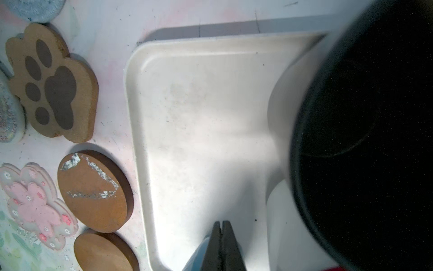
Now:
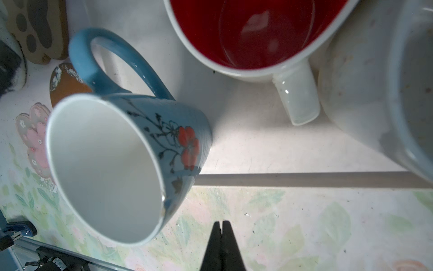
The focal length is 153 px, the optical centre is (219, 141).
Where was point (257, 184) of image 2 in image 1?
out of view
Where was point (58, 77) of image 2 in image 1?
[74, 162]
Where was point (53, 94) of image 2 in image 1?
[61, 172]
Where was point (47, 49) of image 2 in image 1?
[63, 130]
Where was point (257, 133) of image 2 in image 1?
out of view
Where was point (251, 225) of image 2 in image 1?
out of view
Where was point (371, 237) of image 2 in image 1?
out of view
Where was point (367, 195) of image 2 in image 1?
out of view
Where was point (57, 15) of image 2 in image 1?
[86, 108]
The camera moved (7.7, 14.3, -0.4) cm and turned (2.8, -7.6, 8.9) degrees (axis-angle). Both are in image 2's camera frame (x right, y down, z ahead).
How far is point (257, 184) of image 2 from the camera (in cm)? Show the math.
Match in image 1: out of view, so can't triangulate
Depth ~ 15.7 cm
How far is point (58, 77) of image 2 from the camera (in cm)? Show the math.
Match in image 1: (74, 162)
Lens distortion: small
Without the rotation = (74, 162) rotated by (-2.8, 7.6, -8.9) degrees = (112, 186)
Shift in y = 186 - 77 = 109 px
Pixels from centre = 186 - 141 = 45 px
Depth = (focal length * move down - pixels from centre * move ahead) / shift = (153 * 14.3 - 45 * (-0.4)) / 109 = (2187.9 - (-18)) / 109 = 2205.9 / 109 = 20.2 cm
